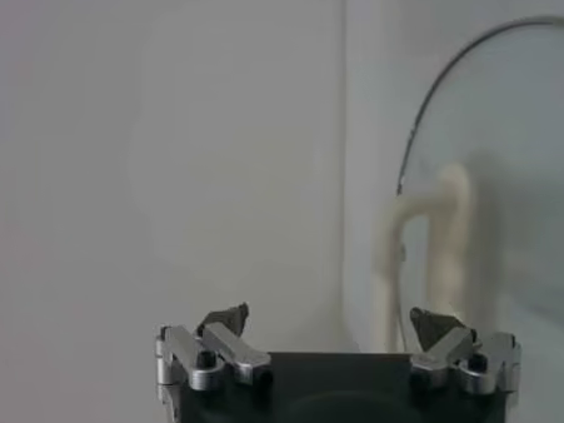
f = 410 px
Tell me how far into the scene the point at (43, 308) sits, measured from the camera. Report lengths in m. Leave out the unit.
0.627

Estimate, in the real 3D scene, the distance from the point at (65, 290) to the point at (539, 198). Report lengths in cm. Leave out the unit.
62.8

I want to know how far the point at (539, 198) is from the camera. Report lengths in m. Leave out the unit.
0.197

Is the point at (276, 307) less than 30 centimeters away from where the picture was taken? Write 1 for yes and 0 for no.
0

